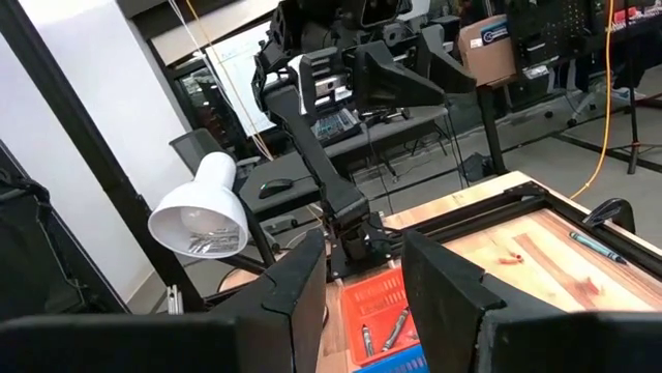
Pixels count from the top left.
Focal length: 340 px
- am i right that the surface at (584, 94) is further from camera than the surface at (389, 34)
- Yes
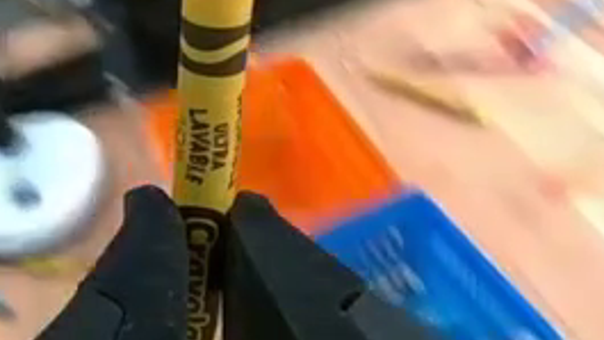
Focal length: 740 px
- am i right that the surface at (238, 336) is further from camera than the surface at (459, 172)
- No
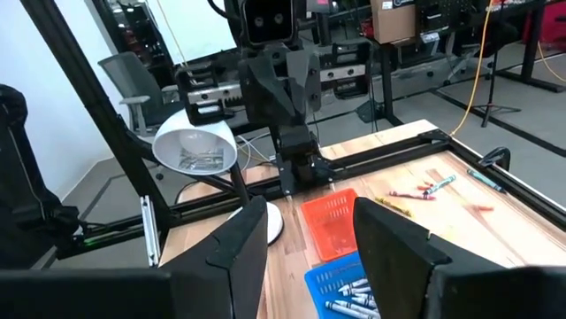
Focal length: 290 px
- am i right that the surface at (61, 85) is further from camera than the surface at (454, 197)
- Yes
